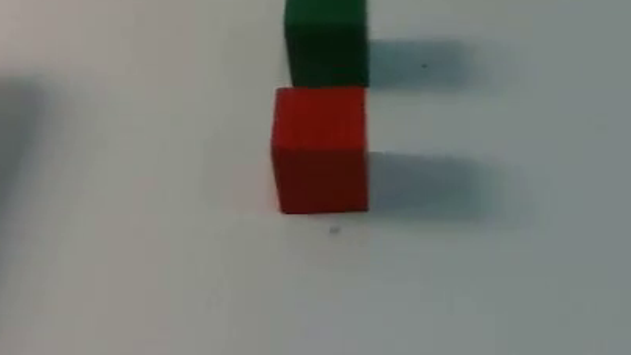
**6.4 centimetres wide hole, the red cube at (319, 125) pass or not**
yes

**Between the red cube at (319, 125) and the green cube at (325, 5), what's the distance? Roughly is fine. Answer in a sentence.**
That's roughly 10 centimetres.

